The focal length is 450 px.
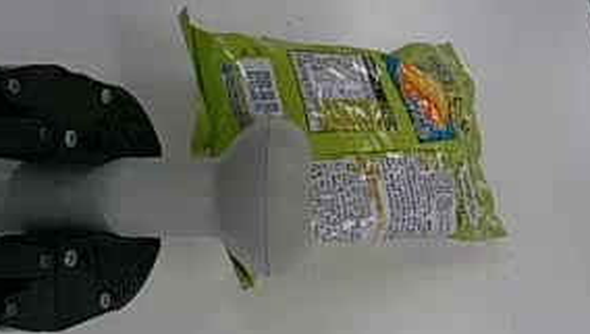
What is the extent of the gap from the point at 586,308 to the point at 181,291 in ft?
1.167

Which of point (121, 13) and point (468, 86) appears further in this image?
point (468, 86)

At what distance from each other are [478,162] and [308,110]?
162 millimetres

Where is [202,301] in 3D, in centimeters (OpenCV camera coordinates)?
(-5.7, 8.4, 27.6)

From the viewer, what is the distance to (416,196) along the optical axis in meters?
0.288

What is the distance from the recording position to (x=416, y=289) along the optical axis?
33.3cm

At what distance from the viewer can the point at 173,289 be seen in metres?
0.273

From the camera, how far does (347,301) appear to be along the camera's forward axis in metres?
0.311

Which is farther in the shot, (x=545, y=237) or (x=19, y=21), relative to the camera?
(x=545, y=237)

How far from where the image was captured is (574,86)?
0.474 meters

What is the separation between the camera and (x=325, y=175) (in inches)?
10.38

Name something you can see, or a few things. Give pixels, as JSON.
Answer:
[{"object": "handheld scanner", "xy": [264, 198]}]

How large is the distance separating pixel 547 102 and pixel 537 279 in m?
0.181

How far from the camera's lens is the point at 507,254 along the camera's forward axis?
0.375m

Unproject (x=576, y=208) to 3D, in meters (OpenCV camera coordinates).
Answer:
(0.269, 0.040, 0.424)

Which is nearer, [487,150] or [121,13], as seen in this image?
[121,13]

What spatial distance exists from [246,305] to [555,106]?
37.1 cm

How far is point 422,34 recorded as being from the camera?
1.352ft
